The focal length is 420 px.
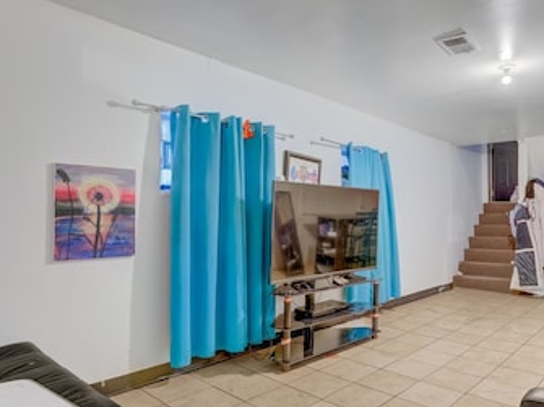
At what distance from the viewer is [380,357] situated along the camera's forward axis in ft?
11.0

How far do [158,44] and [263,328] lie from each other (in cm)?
229

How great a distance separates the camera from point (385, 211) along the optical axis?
4.78 metres

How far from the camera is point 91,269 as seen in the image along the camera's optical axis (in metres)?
2.91

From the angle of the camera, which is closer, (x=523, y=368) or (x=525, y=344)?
(x=523, y=368)

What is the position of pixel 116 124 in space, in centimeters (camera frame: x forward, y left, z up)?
(303, 98, 52)

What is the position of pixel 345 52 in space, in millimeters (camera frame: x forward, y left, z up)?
(3172, -579, 1146)

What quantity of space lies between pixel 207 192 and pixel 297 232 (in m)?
0.80

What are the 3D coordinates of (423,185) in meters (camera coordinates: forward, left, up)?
(5.75, -2.20, 0.26)

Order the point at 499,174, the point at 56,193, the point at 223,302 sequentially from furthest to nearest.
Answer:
the point at 499,174 > the point at 223,302 > the point at 56,193

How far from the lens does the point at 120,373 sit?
3.00 meters

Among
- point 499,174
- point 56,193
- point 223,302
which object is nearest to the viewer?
point 56,193

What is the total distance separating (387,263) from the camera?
4708 millimetres

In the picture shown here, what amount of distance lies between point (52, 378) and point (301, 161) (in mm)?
2632

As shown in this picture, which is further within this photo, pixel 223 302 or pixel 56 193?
pixel 223 302

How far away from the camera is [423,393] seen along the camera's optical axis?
2643 millimetres

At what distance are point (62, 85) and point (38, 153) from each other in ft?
1.46

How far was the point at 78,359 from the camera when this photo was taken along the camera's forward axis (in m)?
2.85

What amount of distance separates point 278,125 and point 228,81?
23.5 inches

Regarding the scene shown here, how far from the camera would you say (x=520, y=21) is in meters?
2.45

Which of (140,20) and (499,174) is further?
(499,174)

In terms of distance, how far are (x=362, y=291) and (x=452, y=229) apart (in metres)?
2.76

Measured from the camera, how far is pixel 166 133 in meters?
3.23
